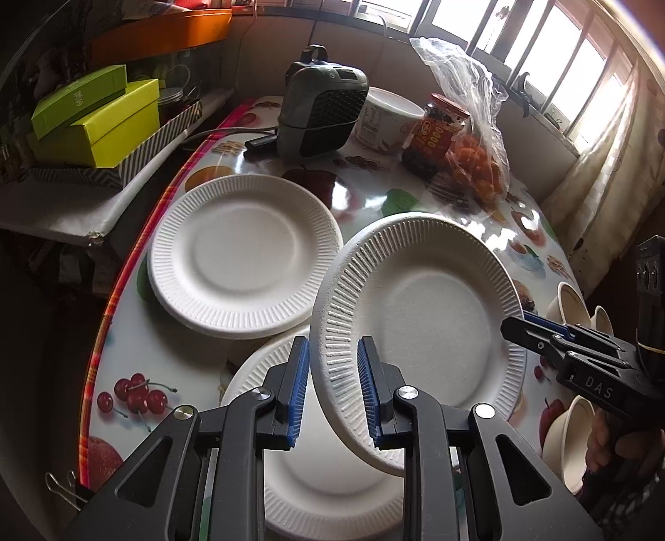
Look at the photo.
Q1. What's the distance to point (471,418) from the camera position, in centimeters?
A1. Roughly 6.4 centimeters.

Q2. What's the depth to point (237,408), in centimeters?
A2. Around 6.9 centimeters.

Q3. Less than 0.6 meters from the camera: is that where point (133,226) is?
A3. Yes

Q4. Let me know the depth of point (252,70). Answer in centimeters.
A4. Somewhere near 41.8 centimeters.

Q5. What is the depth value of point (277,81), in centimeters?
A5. Close to 44.9 centimeters.

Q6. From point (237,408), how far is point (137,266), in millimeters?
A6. About 198 millimeters apart.

